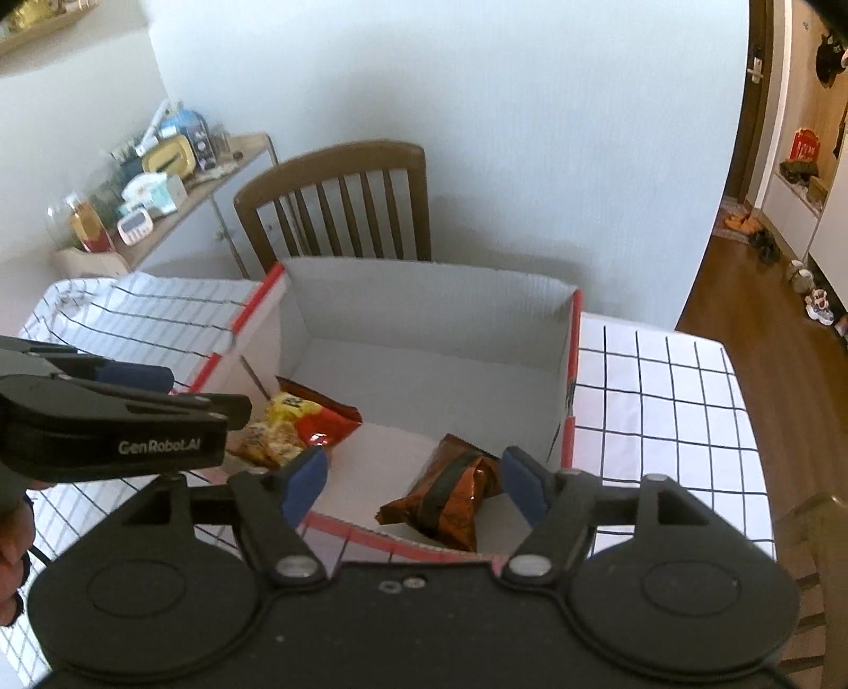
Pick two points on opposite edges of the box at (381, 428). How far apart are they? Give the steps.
Actual size ≈ 22.5 cm
Endpoints: (372, 530), (396, 261)
Size in the image = √((396 - 372)² + (530 - 261)²) = 270 px
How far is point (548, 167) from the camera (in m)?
0.881
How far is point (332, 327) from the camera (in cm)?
41.3
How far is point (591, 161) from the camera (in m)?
0.832
